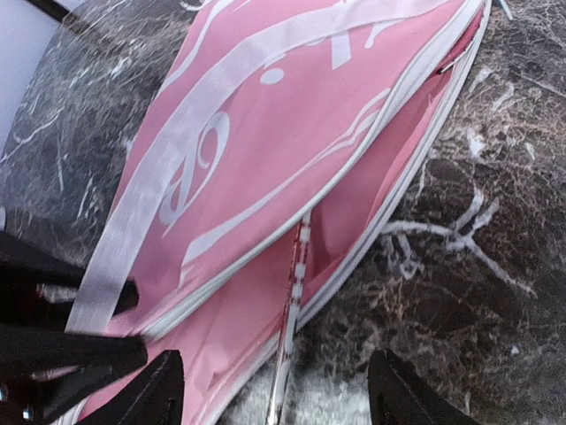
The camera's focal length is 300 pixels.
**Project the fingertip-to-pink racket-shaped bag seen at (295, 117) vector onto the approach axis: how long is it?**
8.9 centimetres.

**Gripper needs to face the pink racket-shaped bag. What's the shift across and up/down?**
1.0 centimetres right; 6.8 centimetres up.

